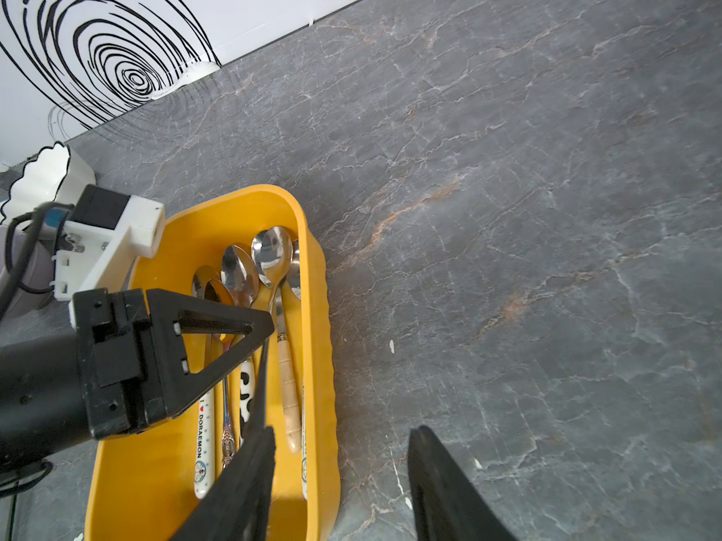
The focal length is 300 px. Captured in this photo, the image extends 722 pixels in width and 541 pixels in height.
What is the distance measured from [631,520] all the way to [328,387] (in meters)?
0.168

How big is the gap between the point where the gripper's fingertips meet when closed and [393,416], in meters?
0.125

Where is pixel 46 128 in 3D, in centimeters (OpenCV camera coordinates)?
(-59.1, -24.9, 52.5)

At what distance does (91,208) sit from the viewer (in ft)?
0.587

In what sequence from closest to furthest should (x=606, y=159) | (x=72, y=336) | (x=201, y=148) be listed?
(x=72, y=336) → (x=606, y=159) → (x=201, y=148)

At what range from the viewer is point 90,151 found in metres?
0.467

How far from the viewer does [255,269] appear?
0.868ft

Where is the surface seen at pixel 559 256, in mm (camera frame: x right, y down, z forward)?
(132, -9, 213)

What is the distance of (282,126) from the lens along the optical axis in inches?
13.40

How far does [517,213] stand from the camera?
23.0cm

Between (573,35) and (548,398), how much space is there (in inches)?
10.65

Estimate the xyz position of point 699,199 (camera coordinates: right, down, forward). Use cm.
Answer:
(20.6, -4.1, 20.0)

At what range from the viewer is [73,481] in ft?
0.896

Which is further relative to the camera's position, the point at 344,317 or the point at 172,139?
the point at 172,139

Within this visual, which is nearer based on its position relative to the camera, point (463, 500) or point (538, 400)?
point (463, 500)

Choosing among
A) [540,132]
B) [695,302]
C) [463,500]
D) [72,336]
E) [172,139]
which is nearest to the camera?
[463,500]

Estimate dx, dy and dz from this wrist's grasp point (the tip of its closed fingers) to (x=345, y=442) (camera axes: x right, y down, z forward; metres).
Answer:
(-0.005, 0.062, 0.117)

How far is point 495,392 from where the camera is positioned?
0.651 feet

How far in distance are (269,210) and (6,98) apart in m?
0.620

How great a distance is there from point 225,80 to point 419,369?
0.428 m

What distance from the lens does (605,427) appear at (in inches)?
7.03

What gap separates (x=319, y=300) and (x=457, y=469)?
141 mm

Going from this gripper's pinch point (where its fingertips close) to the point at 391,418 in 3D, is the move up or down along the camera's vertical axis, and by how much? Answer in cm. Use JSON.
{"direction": "down", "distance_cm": 4.4}

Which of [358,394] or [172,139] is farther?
[172,139]

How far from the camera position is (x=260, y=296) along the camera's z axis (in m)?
0.269

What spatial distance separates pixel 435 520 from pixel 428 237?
192 millimetres

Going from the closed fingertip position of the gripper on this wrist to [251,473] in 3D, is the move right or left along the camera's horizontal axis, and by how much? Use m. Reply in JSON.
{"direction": "left", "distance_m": 0.021}
